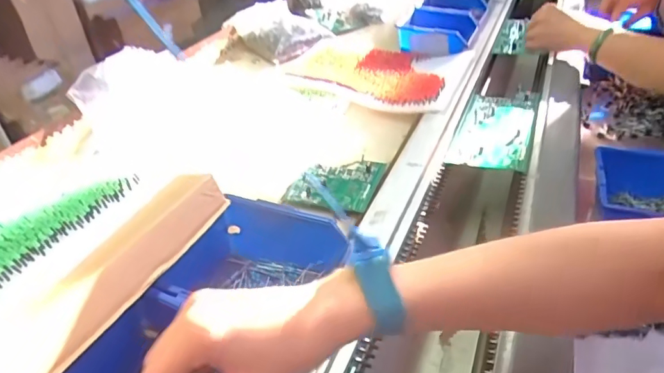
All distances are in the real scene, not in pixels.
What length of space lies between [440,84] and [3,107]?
2426 mm

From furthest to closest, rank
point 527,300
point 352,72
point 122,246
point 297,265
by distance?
point 352,72 → point 297,265 → point 122,246 → point 527,300

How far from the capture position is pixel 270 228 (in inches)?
17.63

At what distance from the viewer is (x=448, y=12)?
967 millimetres

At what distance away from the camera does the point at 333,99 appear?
2.345 ft

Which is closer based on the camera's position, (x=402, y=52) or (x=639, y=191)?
(x=639, y=191)

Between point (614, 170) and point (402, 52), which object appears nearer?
point (614, 170)

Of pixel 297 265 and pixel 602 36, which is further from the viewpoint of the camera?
pixel 602 36

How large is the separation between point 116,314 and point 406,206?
28.8 centimetres

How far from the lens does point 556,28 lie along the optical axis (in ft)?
2.487

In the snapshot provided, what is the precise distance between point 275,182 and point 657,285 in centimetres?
52.5

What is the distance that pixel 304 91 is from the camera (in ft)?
2.405

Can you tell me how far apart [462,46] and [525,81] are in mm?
203

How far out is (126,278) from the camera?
0.333 m

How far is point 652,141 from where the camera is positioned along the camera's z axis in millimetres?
667

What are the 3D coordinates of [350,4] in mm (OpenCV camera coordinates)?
(44, -422, 1119)

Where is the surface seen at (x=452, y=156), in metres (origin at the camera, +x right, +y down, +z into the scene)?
(0.145, -0.036, 0.582)

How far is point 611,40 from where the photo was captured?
66.5 centimetres

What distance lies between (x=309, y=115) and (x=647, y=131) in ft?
1.551

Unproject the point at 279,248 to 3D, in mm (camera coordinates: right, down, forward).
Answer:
(-49, 58, 451)

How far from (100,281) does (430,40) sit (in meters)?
0.721

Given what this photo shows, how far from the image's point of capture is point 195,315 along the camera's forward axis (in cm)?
25.0

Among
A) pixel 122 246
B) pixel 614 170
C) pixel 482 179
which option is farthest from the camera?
pixel 482 179
